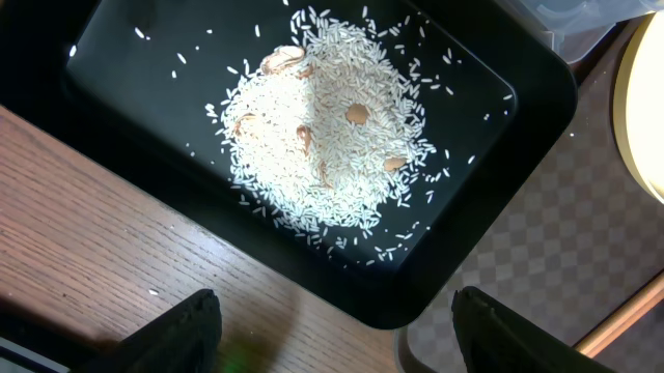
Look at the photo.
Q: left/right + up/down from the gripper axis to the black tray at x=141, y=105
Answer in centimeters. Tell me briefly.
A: Shift 11.9 cm left and 2.7 cm up.
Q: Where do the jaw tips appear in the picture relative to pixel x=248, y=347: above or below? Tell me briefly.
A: The jaw tips appear above pixel x=248, y=347 in the picture.
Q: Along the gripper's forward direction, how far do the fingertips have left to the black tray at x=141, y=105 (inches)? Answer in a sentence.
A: The remaining forward travel before the fingers are even with the black tray at x=141, y=105 is 5.4 in.
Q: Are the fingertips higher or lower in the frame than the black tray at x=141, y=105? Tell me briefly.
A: In the frame, the fingertips appear lower than the black tray at x=141, y=105.
